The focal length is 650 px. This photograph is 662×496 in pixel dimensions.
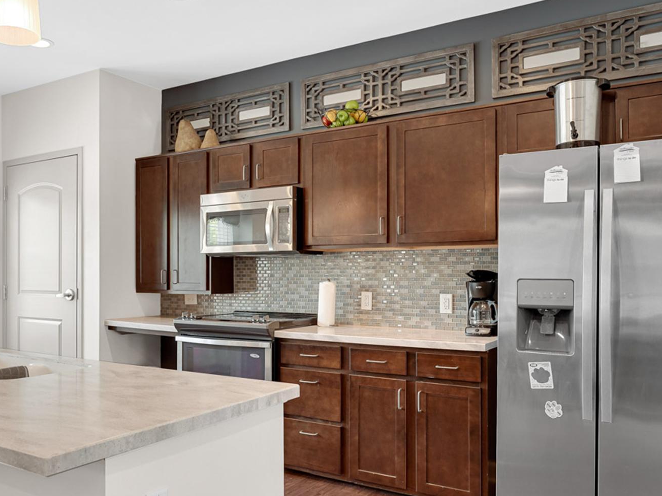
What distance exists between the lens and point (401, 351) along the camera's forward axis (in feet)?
11.5

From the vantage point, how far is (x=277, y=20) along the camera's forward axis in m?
3.78

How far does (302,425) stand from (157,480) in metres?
2.37

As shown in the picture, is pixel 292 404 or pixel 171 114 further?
pixel 171 114

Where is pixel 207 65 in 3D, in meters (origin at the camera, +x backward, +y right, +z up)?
(-4.53, -0.89, 1.29)

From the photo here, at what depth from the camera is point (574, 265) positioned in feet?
9.44

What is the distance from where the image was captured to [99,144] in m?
4.45

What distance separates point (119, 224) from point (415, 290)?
2190 mm

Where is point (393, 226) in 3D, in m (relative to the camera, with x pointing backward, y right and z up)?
(-3.84, 0.34, 0.12)

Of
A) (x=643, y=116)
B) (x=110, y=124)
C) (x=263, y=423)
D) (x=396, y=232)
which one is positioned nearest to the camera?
(x=263, y=423)

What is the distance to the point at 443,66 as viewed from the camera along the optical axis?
403 cm

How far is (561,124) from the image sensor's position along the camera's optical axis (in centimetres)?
313

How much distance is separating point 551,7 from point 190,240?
2625mm

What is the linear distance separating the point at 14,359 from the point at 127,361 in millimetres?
2124

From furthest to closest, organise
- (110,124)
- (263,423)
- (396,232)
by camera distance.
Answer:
1. (110,124)
2. (396,232)
3. (263,423)

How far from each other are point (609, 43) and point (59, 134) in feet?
11.9

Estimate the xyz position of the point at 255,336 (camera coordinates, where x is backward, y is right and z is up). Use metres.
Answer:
(-3.88, -0.47, -0.54)

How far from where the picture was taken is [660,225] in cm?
275

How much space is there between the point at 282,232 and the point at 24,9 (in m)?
2.54

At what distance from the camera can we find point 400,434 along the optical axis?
11.5ft

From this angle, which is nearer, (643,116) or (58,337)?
(643,116)

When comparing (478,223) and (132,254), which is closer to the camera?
(478,223)

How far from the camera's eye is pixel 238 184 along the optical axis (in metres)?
4.37
